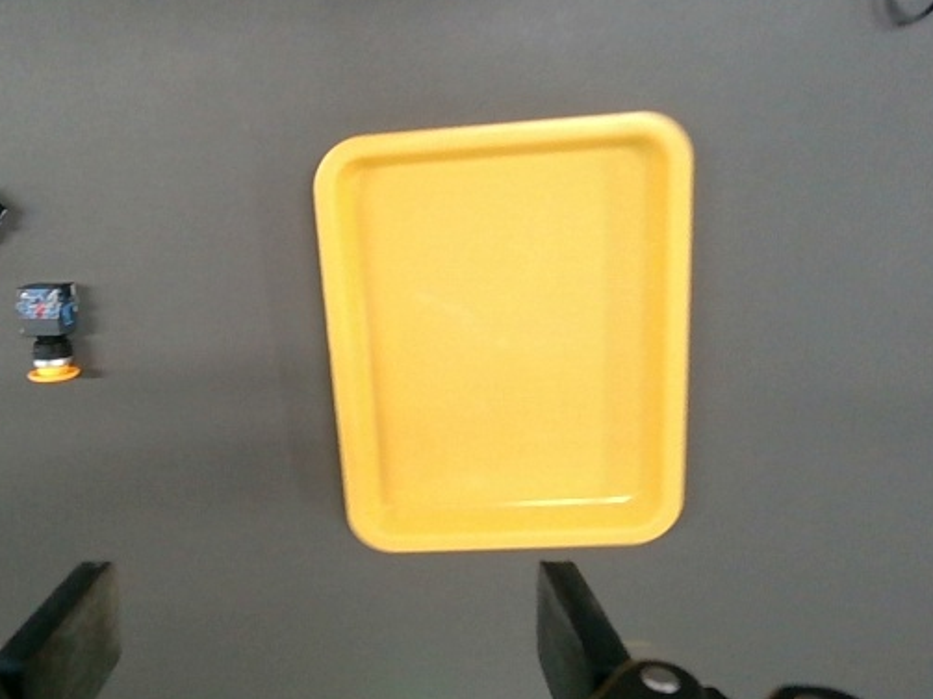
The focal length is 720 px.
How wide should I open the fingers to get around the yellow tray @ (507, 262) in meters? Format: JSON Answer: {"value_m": 0.266}
